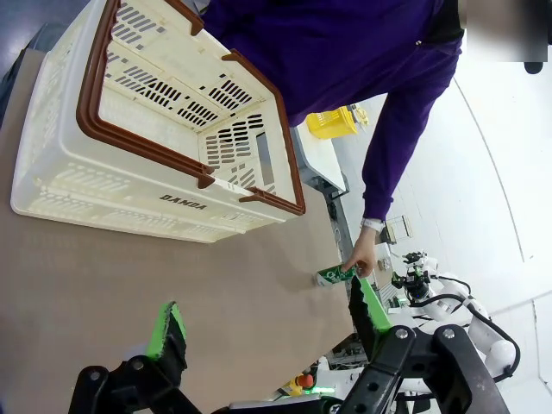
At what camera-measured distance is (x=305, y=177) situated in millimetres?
1396

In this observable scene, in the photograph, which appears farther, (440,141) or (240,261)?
(440,141)

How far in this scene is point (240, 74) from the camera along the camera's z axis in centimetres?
49.3

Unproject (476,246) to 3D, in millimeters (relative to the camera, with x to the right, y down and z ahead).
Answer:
(2792, 461, 3770)

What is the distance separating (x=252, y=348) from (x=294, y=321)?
0.208 meters

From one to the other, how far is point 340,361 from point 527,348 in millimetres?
3007

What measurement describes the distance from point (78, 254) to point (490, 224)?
15.222 feet

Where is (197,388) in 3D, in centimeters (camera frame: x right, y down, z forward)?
(-13.1, 28.2, 43.8)

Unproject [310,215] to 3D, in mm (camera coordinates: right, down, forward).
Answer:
(118, 6, 1118)

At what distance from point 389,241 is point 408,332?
9.939 ft

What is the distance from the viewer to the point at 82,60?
0.202 m

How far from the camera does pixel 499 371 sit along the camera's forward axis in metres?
0.764

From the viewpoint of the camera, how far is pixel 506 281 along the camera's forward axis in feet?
11.375

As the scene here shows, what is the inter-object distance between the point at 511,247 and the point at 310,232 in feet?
13.048

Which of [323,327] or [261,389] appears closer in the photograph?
[261,389]

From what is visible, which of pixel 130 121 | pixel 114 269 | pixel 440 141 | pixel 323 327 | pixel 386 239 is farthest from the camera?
pixel 440 141

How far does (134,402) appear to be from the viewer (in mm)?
90

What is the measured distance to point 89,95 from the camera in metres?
0.188

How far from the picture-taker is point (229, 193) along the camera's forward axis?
35.5cm

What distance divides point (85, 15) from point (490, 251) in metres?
4.714

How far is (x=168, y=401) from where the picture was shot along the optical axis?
0.288 feet

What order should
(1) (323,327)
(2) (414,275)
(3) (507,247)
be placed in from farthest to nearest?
(3) (507,247), (2) (414,275), (1) (323,327)

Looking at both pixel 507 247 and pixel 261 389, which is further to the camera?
pixel 507 247
